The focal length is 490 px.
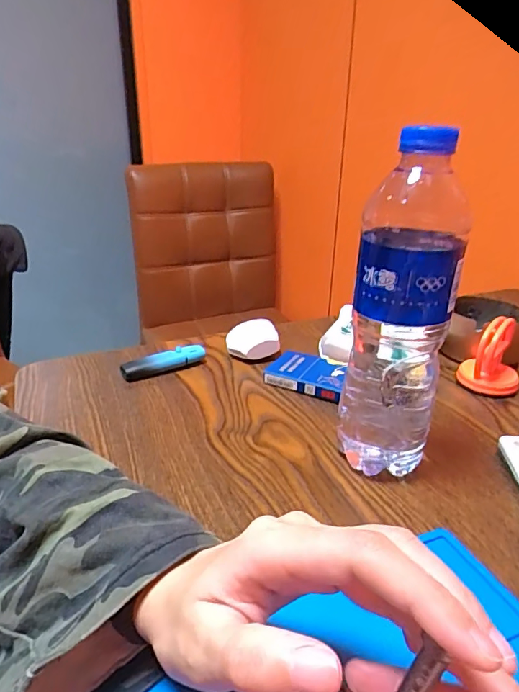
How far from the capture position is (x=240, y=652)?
138 millimetres

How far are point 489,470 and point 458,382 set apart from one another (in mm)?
130

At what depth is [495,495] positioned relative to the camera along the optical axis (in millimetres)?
340

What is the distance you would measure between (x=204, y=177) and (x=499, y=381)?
1052mm

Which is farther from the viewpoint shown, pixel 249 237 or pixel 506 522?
pixel 249 237

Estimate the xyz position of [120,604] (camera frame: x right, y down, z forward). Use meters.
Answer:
(-0.058, 0.107, 0.204)

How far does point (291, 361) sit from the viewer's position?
485mm

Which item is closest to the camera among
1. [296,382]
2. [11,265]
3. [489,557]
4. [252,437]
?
[489,557]

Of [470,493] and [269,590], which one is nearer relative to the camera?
[269,590]

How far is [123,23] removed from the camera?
3.792 ft

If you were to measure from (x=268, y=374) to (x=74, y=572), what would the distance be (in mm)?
270

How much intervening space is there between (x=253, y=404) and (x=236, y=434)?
0.153 ft

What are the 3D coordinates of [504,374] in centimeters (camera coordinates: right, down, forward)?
(23.1, 2.7, 46.3)

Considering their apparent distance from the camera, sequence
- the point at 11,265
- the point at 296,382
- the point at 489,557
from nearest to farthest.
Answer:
the point at 489,557
the point at 296,382
the point at 11,265

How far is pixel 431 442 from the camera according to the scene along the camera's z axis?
0.39 metres

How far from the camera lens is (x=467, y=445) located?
38.8cm

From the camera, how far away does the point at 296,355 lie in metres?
0.49

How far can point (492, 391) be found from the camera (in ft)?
1.49

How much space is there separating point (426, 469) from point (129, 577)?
23.5cm

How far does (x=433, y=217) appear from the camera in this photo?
0.31m

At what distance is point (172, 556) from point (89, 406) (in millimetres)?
243

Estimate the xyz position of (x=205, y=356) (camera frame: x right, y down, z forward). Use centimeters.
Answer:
(-5.6, 1.1, 51.2)

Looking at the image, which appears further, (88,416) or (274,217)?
(274,217)
